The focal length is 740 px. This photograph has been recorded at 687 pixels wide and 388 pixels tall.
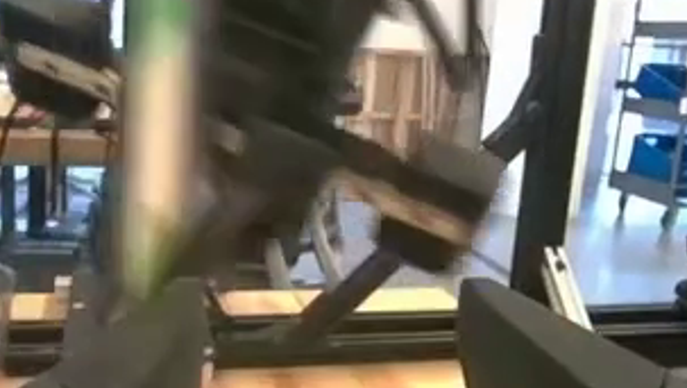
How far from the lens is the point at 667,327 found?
775 millimetres

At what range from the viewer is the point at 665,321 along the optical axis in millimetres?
789

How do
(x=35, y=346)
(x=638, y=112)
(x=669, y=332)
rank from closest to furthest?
(x=35, y=346), (x=669, y=332), (x=638, y=112)

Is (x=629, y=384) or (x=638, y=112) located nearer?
(x=629, y=384)

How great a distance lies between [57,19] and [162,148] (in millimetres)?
70

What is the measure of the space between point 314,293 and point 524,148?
0.781 ft

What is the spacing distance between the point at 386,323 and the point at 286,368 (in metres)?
0.120

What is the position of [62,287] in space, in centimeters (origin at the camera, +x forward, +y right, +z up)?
(73.6, -29.1, -9.6)

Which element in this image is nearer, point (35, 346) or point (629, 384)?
point (629, 384)

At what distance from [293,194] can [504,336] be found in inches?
5.71

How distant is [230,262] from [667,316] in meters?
0.687

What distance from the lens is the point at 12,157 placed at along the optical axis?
1.758 meters

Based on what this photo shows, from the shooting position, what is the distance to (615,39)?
14.411 feet

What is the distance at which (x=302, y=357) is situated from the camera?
64.7cm

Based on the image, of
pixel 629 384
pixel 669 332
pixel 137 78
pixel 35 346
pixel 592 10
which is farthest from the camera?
pixel 669 332

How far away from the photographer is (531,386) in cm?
8.6

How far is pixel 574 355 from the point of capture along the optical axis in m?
0.082

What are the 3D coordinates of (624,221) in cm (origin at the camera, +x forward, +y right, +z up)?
(459.3, 168.0, -16.1)

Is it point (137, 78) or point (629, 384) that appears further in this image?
point (137, 78)

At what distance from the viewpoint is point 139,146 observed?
21.1cm

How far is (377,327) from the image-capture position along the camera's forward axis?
0.705 m

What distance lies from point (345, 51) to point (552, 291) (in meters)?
0.506

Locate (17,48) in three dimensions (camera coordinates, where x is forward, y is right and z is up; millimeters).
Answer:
(249, -116, 51)
